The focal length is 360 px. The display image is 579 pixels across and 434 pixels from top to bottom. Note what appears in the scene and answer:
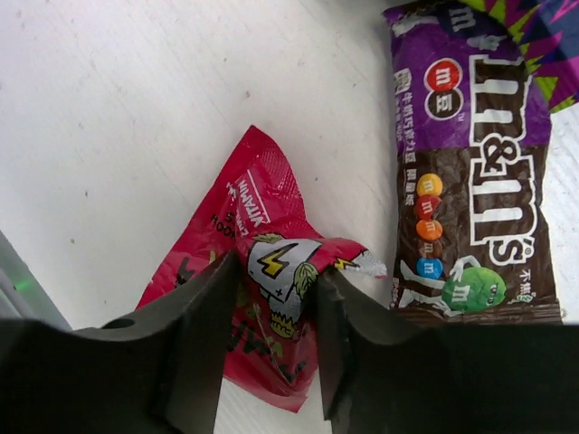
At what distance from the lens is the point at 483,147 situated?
118 mm

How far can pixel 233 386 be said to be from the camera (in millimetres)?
164

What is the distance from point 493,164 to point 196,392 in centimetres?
11.4

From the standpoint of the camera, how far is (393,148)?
140 mm

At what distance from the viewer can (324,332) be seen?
103mm

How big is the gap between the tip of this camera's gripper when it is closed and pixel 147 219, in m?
0.062

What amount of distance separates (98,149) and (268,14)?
0.095 m

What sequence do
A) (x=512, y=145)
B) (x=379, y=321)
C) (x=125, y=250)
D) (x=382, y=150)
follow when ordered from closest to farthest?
1. (x=379, y=321)
2. (x=512, y=145)
3. (x=382, y=150)
4. (x=125, y=250)

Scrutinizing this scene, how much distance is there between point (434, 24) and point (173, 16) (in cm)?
10.4

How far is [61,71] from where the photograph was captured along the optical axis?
158mm

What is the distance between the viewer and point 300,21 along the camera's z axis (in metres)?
0.139

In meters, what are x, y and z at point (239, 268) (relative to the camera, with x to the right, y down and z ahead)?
(-0.020, 0.018, 0.139)

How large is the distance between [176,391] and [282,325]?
0.061 m

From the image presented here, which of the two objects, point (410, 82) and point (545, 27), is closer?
point (545, 27)

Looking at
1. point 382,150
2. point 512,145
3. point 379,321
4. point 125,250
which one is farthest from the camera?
point 125,250

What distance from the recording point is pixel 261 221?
13.4 centimetres

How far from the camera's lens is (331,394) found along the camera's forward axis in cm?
8.5

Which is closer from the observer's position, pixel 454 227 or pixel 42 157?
pixel 454 227

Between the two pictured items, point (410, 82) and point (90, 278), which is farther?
point (90, 278)

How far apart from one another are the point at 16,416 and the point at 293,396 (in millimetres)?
123

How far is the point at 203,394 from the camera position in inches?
3.51

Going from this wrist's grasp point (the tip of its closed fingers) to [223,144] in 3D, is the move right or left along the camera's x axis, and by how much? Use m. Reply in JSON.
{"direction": "left", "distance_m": 0.022}

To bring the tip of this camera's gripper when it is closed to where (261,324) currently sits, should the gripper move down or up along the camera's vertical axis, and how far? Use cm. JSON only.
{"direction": "down", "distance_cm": 2.2}

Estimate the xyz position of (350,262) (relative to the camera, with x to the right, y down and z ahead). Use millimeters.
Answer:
(22, 15, 131)

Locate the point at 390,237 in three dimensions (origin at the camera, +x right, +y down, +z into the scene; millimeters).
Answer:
(41, 6, 144)

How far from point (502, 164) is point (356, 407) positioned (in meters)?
0.097

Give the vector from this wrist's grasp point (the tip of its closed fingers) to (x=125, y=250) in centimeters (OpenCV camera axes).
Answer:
(-7.0, -0.3, 1.4)
